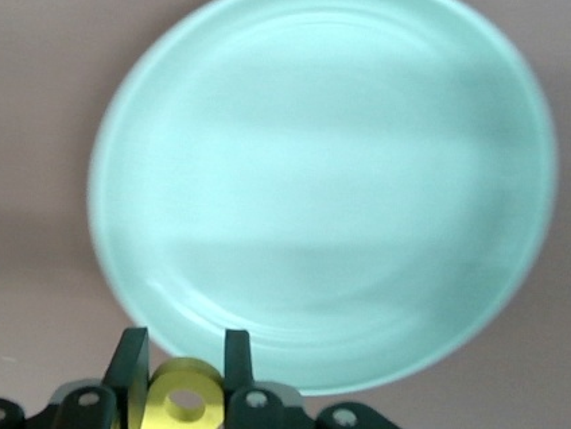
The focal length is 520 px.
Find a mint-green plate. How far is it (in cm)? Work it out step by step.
Position in the image: (322, 163)
Edges: (108, 112), (540, 241)
Apparent size = √((540 − 108)² + (241 − 112)²) = 451 px
True size ≈ 19.6 cm
Distance from the camera = focal length × true size / apparent size = 520 × 19.6 / 451 = 22.6 cm
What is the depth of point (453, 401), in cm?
29.5
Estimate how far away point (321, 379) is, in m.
0.262
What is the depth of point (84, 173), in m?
0.245
